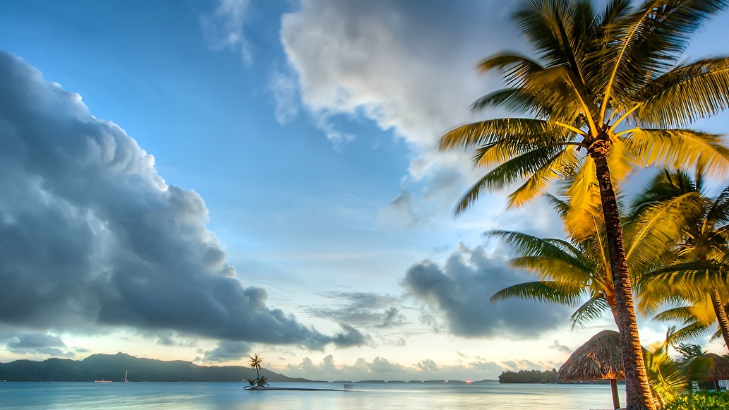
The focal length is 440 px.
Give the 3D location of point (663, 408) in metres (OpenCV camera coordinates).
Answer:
(6.24, 4.28, 9.39)

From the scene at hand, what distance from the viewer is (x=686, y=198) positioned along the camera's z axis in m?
12.6

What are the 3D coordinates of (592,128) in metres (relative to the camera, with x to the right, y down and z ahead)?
(4.22, -1.41, 8.59)

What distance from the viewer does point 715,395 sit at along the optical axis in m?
10.7

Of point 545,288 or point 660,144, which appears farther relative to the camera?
point 545,288

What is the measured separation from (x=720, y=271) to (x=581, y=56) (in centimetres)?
740

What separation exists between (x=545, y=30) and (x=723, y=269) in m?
8.53

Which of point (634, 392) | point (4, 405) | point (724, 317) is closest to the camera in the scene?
point (634, 392)

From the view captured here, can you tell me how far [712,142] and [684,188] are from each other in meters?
7.92

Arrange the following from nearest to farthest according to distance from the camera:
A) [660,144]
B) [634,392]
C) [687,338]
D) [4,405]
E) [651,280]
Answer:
1. [634,392]
2. [660,144]
3. [651,280]
4. [687,338]
5. [4,405]

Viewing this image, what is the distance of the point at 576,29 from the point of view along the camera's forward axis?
9077 millimetres

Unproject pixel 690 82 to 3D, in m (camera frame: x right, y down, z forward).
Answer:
(5.84, -2.18, 8.43)

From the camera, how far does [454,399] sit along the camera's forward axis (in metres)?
66.5

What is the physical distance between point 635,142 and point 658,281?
4.31m

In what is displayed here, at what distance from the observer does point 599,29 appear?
8884 mm

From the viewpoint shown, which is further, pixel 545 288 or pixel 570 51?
pixel 545 288

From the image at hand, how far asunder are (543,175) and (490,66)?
299 centimetres

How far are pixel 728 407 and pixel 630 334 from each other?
2.40 m

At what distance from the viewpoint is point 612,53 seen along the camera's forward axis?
840cm

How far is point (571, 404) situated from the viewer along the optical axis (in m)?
50.6

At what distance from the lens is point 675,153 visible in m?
9.73

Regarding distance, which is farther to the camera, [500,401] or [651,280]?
[500,401]

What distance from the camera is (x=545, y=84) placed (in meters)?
8.67
